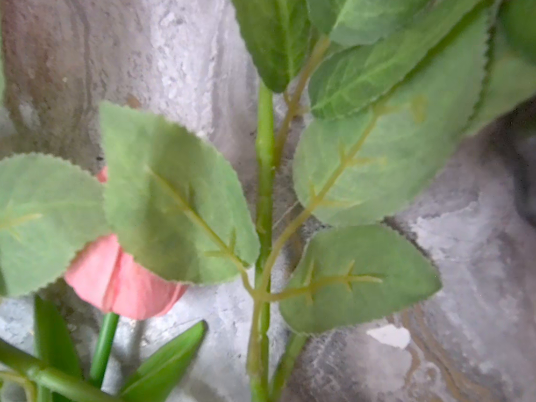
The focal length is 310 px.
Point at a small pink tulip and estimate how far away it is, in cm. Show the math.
Pixel: (105, 276)
Edge pixels: (103, 311), (138, 264)
Size in the image = √((138 - 103)² + (311 - 264)²) = 59 px
Physical size ≈ 1.5 cm
Distance from the camera = focal length × physical size / size in the image = 310 × 1.5 / 59 = 7.9 cm
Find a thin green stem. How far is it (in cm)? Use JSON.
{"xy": [276, 377], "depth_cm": 9.9}
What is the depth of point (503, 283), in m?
0.096
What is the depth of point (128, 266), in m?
0.080
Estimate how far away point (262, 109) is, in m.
0.095
